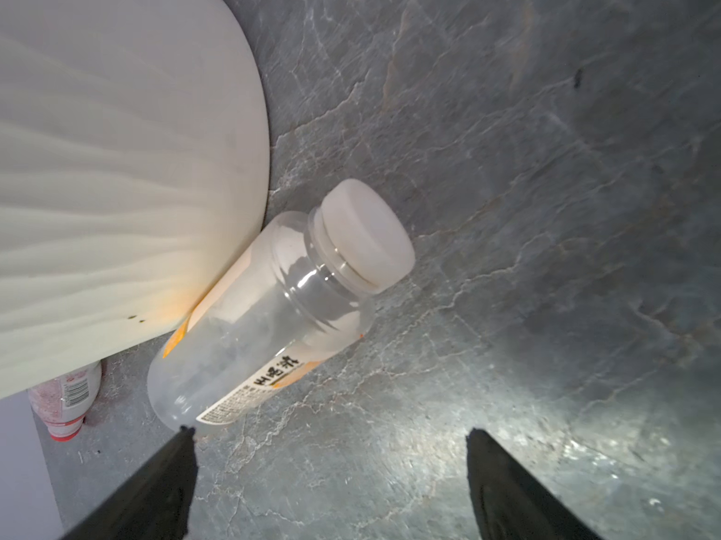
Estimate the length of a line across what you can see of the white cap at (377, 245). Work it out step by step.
True size ≈ 3.7 cm
Edges: (331, 190), (403, 276)
Size in pixels = √((403 - 331)² + (276 - 190)²) = 112 px
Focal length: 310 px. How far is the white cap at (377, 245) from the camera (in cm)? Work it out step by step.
Distance from the camera = focal length · true size / size in pixels = 310 · 3.7 / 112 = 10.2 cm
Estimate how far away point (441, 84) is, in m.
0.12
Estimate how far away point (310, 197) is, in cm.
16.5
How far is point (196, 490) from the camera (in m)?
0.26
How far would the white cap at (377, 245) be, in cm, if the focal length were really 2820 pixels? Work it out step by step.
Distance from the camera = focal length · true size / size in pixels = 2820 · 3.7 / 112 = 93.2 cm
